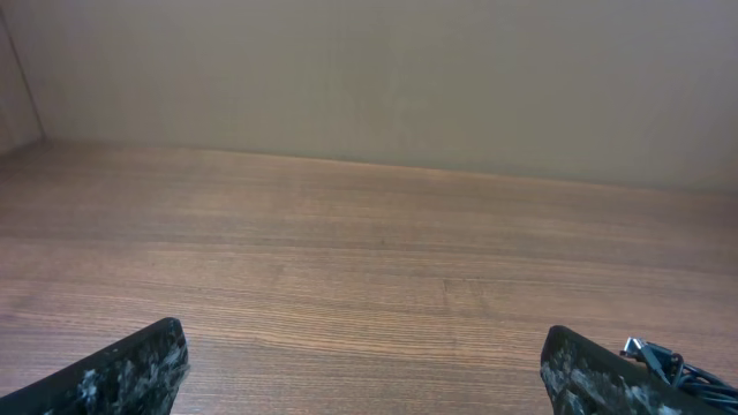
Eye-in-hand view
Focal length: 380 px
- How far is point (102,24) away from point (142,325), in mm?
= 477
- How far is point (171,99) away from point (46,120), in mm?
= 217
- How far is point (569,280) away from point (635,44), in mm?
= 377
- From where the camera is, is point (569,280) the more distant one compared to point (46,120)? (Y/N)
= N
- Tell me how far into the scene point (257,157) sits, measured from the camera. Use mm.
= 599
- Checking: how far is point (102,24) from my camera right now, in mm?
= 536
- At what distance from the camera does point (171,99) appear, in mm?
= 587
